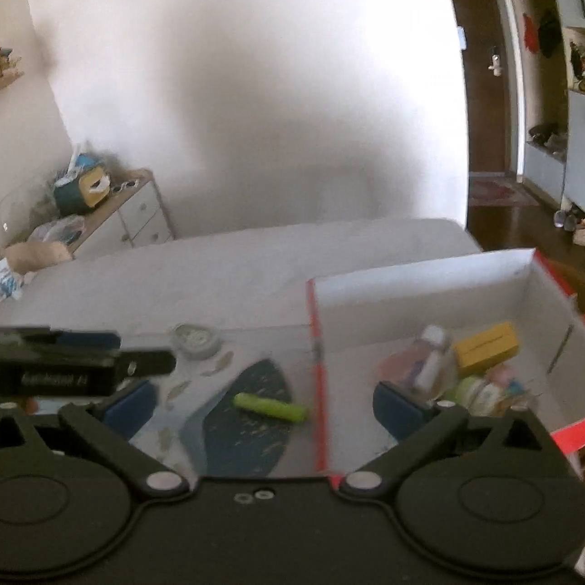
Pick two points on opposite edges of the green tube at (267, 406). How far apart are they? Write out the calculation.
True size ≈ 8.4 cm
Endpoints: (233, 398), (308, 417)
Apparent size = √((308 - 233)² + (417 - 398)²) = 77 px
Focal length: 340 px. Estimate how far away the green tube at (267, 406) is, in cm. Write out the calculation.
Distance from the camera = focal length · true size / apparent size = 340 · 8.4 / 77 = 37.1 cm
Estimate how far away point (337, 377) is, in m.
0.368
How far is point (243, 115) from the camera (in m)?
1.039
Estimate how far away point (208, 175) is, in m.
1.196
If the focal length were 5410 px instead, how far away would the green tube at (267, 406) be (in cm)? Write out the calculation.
Distance from the camera = focal length · true size / apparent size = 5410 · 8.4 / 77 = 590.2 cm
